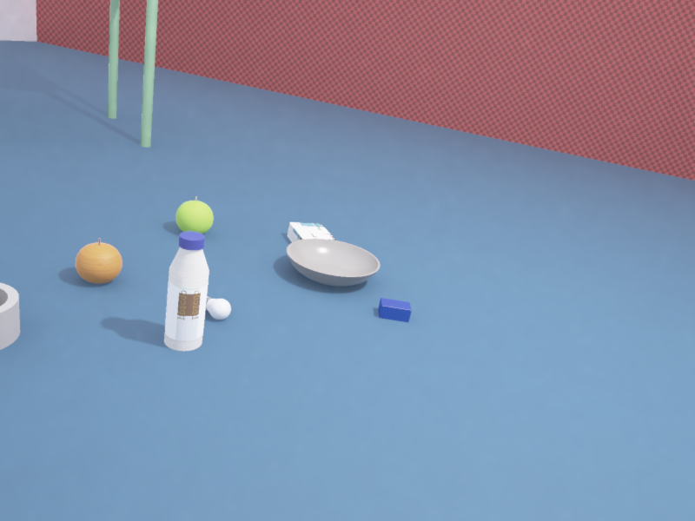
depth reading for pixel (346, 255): 1071 millimetres.
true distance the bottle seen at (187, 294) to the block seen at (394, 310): 346 millimetres.
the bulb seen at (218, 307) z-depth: 786 millimetres.
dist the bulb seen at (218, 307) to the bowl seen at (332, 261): 323 millimetres.
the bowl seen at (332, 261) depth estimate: 1063 millimetres.
